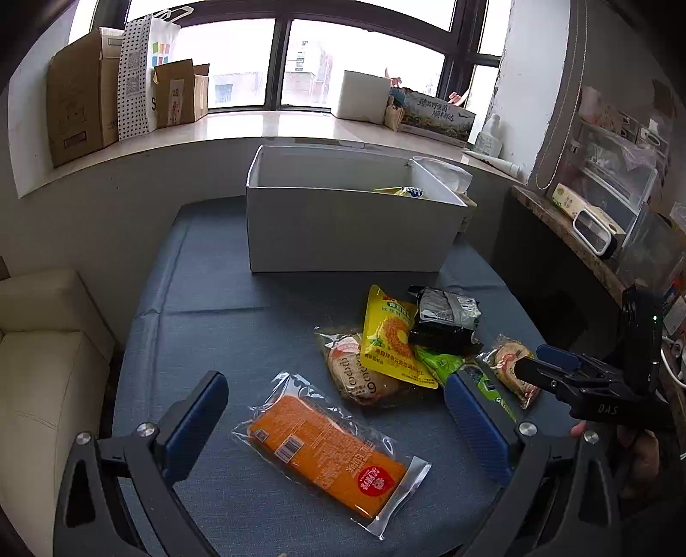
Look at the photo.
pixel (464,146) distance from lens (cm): 79.9
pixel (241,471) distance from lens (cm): 17.0
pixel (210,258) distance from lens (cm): 34.6
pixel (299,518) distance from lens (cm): 15.0
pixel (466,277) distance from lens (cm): 40.3
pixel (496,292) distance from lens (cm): 39.0
